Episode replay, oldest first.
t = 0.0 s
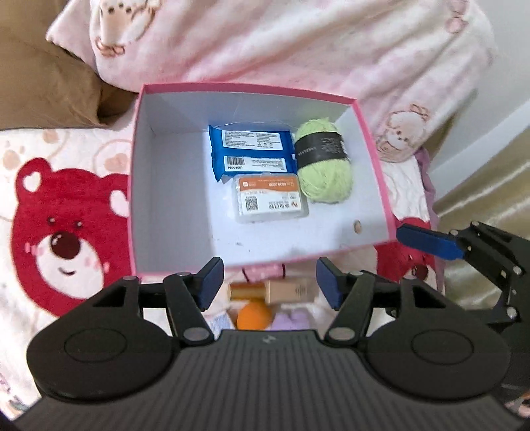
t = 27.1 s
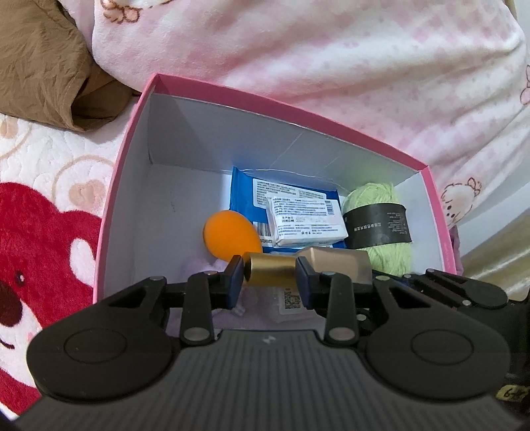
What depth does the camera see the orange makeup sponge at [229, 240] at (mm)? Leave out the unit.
179

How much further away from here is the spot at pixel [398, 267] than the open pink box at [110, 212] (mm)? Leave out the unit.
123

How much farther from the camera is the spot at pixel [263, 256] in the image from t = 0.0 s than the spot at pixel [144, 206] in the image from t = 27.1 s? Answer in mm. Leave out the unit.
131

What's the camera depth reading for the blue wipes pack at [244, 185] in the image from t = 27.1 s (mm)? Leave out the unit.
226

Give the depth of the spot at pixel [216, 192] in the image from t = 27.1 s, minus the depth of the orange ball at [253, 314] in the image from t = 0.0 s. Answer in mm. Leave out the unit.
-40

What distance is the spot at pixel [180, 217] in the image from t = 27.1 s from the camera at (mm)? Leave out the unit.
208

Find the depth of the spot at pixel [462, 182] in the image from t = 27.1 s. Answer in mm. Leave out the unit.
278

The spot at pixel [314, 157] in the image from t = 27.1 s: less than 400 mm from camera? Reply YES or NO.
YES

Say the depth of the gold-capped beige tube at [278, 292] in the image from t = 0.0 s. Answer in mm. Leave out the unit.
293

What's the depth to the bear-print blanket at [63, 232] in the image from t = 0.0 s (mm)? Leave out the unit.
244

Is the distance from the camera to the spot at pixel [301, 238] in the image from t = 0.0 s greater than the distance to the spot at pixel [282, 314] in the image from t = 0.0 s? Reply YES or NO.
YES

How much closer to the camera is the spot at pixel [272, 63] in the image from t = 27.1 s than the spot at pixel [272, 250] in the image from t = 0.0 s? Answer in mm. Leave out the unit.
145

